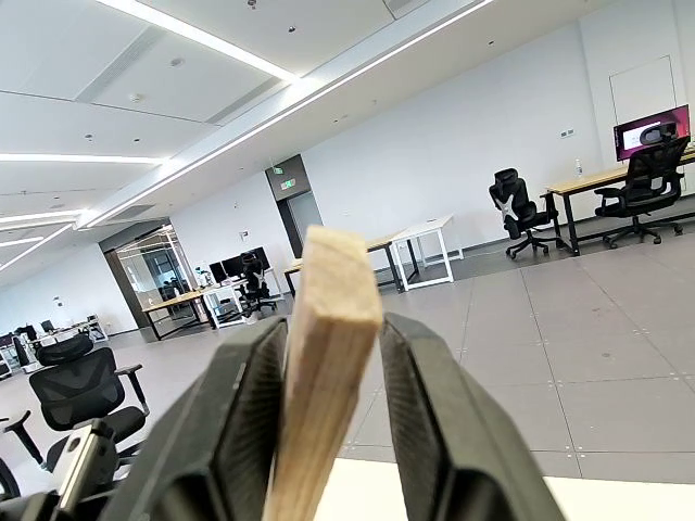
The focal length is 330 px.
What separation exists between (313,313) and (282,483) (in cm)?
5.2

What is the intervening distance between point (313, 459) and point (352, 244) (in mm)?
56

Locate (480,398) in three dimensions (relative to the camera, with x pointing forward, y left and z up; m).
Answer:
(0.068, -0.029, -0.022)

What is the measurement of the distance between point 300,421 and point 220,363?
0.023 m

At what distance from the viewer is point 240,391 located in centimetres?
6.7

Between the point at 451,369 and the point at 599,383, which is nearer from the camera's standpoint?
the point at 451,369

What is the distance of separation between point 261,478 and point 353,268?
0.178 ft

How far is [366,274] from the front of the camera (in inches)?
2.98

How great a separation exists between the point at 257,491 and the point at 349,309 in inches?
1.93

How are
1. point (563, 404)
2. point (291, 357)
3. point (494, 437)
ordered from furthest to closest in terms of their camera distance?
point (563, 404) → point (291, 357) → point (494, 437)

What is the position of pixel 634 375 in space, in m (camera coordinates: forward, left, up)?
(1.358, -1.214, -0.349)

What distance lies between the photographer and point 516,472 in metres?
0.052

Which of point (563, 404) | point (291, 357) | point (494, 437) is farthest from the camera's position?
point (563, 404)

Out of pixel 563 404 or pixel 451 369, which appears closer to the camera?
pixel 451 369

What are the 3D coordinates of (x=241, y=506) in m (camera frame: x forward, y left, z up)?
(0.068, 0.020, -0.044)

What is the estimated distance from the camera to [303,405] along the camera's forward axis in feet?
0.251

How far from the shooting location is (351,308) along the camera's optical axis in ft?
0.223

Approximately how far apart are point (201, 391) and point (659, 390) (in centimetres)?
175.0

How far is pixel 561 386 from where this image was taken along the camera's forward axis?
143.1cm

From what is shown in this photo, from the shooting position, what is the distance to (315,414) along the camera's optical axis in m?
0.077

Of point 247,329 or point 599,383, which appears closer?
point 247,329

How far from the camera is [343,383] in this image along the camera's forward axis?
0.074 meters

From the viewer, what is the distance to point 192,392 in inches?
2.81
